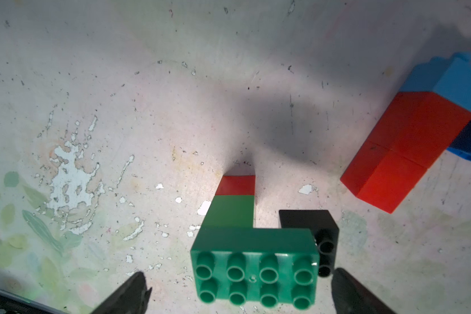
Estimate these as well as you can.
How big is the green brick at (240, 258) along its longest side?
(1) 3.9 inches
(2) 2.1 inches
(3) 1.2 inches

2

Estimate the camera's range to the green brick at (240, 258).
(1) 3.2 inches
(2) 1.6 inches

1

